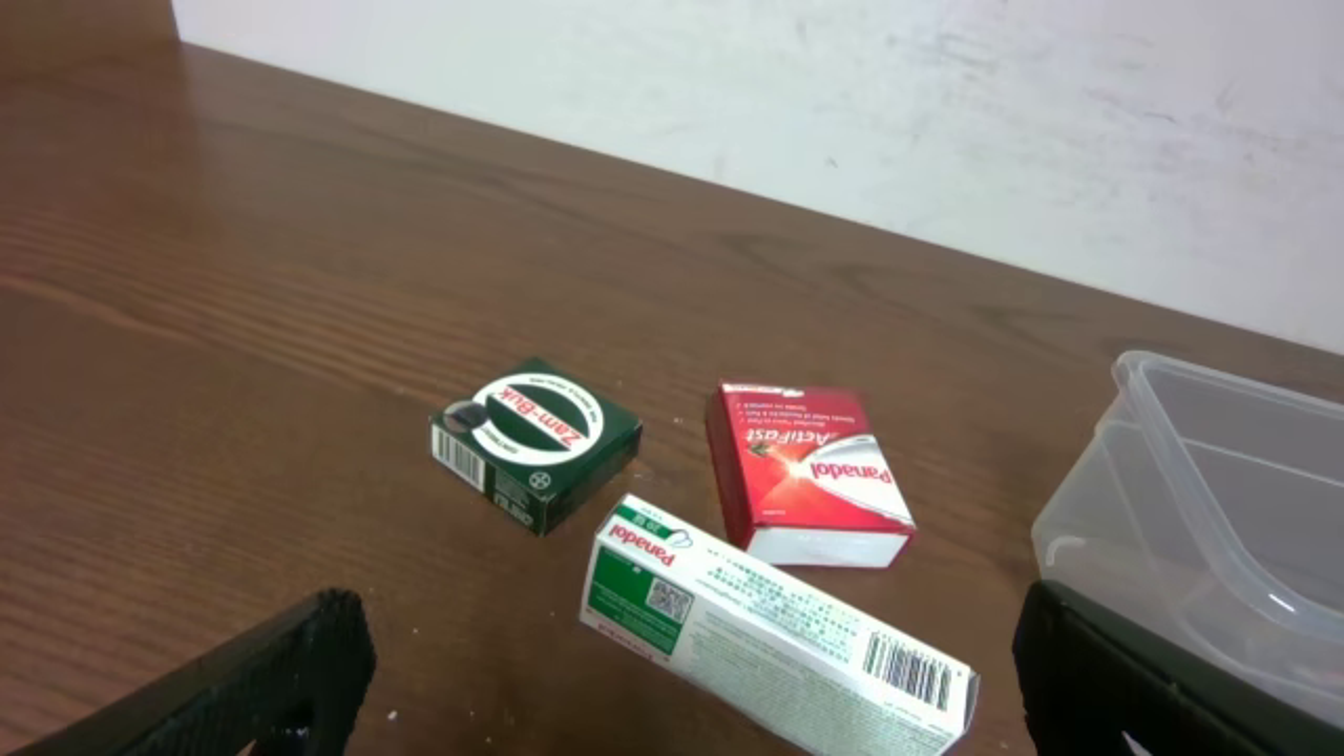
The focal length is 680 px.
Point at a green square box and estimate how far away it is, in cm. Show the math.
Location: (534, 439)
Edge pixels: (478, 393), (600, 486)
Size in the image = √((600 − 478)² + (486 − 393)²) = 153 px
Physical size ≈ 6.5 cm
Depth = focal length × physical size / size in the image = 680 × 6.5 / 153 = 28.9 cm
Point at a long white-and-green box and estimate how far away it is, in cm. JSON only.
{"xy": [824, 673], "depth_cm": 20.0}
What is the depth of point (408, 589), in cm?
24.5
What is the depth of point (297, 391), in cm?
31.1
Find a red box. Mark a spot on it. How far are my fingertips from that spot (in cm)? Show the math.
Where the fingertips would meet: at (671, 621), depth ≈ 9.5 cm
Red box: at (809, 494), depth ≈ 28.1 cm
Forward = object depth − fingertip depth = 28.1 − 9.5 = 18.6 cm
Right of the fingertips ≈ 5.5 cm
Down from the fingertips ≈ 1.3 cm
Straight-line distance = √(forward² + right² + down²) = √(18.6² + 5.5² + 1.3²) = 19.4 cm
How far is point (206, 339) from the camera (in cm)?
32.5
